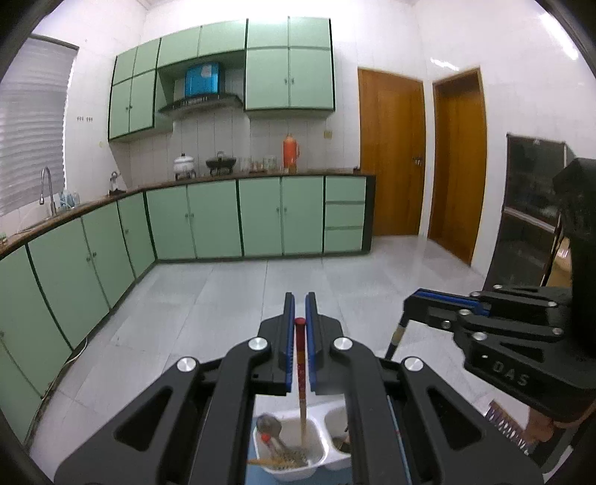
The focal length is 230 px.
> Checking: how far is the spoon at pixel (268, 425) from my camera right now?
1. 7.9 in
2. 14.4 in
1
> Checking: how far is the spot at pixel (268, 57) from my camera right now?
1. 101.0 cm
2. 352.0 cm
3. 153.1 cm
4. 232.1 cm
3
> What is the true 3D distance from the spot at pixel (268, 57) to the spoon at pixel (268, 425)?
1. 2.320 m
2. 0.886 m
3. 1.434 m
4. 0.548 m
1
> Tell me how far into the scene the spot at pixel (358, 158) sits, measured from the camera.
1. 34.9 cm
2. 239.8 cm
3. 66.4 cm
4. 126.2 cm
2
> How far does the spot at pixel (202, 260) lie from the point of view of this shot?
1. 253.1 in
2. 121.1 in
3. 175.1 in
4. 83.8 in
4
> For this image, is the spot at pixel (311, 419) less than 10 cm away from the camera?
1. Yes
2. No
2
